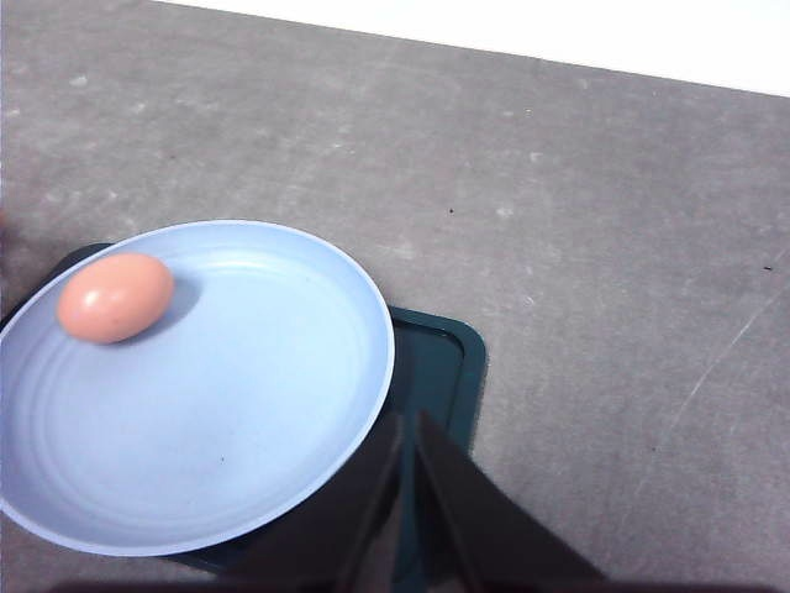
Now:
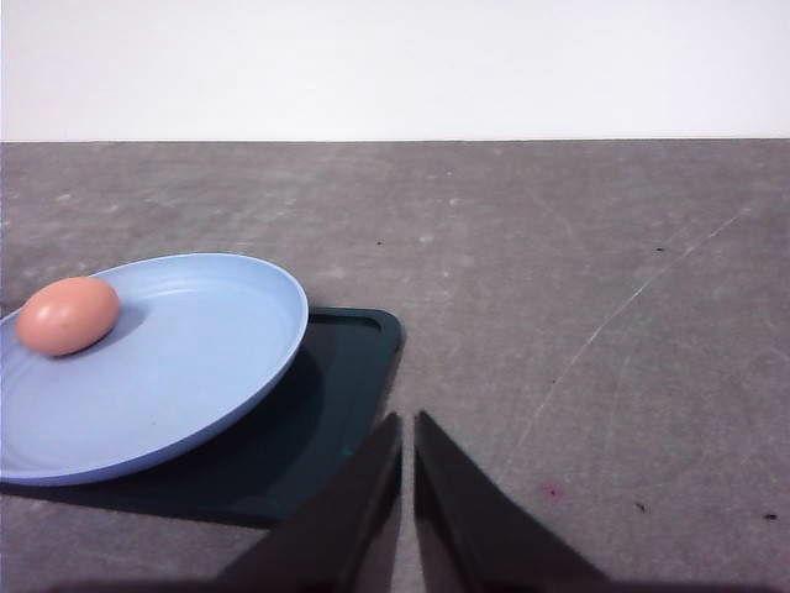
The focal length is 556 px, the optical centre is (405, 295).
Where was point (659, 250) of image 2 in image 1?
[767, 269]
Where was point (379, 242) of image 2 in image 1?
[452, 210]
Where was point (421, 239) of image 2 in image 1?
[499, 211]
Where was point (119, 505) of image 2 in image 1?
[192, 561]
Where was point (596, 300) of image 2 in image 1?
[699, 335]
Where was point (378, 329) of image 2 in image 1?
[460, 349]
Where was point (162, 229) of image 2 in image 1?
[200, 150]
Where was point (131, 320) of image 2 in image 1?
[182, 298]
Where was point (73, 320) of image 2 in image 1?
[123, 312]
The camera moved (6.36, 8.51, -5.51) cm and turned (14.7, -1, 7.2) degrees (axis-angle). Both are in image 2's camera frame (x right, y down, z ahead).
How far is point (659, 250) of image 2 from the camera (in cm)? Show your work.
Same point in image 1: (767, 269)
Lens distortion: small
With the camera's turn undone = (767, 269) rotated by (-14.7, 1, -7.2) degrees = (788, 366)
Shift in x = 788 - 659 = 129 px
Pixels from centre = 788 - 405 = 383 px
Depth = (focal length × move right - pixels from centre × move ahead) / shift = (556 × 6.36 - 383 × (-5.51)) / 129 = (3536.16 - (-2110.33)) / 129 = 5646.49 / 129 = 43.8 cm
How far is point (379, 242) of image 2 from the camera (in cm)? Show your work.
Same point in image 1: (452, 210)
Lens distortion: small
With the camera's turn undone = (452, 210) rotated by (-14.7, 1, -7.2) degrees = (459, 347)
Shift in y = 347 - 242 = 105 px
Pixels from centre = 347 - 295 = 52 px
Depth = (focal length × move down - pixels from centre × move ahead) / shift = (556 × 8.51 - 52 × (-5.51)) / 105 = (4731.56 - (-286.52)) / 105 = 5018.08 / 105 = 47.8 cm
